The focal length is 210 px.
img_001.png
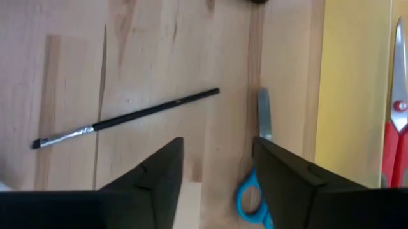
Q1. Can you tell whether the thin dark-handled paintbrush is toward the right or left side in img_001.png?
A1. Left.

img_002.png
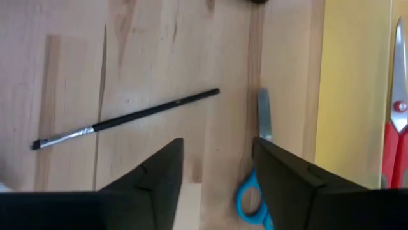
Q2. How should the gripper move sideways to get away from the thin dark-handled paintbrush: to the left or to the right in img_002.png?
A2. Right.

